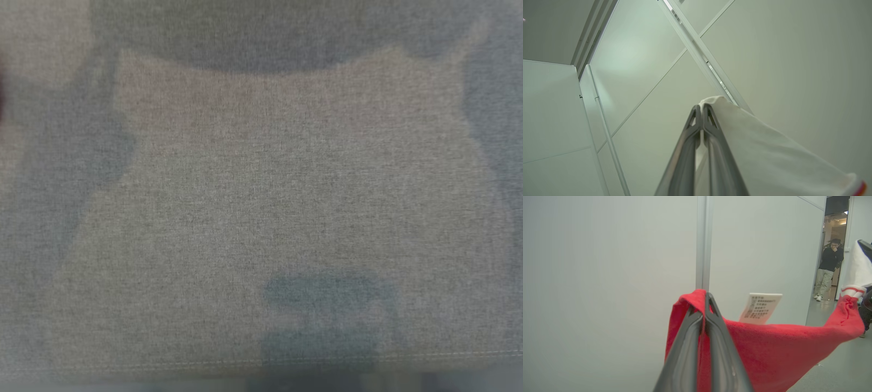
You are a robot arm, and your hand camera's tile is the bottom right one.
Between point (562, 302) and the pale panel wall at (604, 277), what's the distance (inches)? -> 4.9in.
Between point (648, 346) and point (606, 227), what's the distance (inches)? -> 16.0in.
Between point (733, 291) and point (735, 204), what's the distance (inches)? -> 14.8in.
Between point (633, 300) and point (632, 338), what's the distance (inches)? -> 5.3in.
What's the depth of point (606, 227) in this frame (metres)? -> 0.357m.
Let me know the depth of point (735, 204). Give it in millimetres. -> 545mm.
